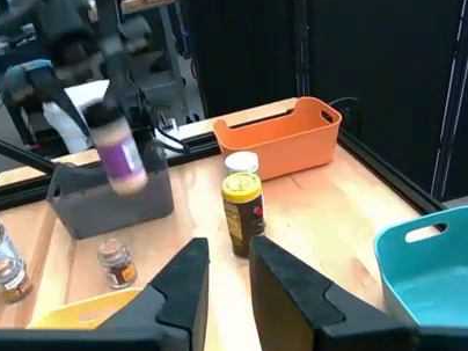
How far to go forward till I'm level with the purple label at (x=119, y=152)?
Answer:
About 32.0 cm, forward only.
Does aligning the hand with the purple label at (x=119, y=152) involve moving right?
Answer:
No.
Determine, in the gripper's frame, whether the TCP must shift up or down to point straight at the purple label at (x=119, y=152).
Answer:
The gripper should go down.
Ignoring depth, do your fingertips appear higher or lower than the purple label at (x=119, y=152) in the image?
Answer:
The fingertips are lower in the image.
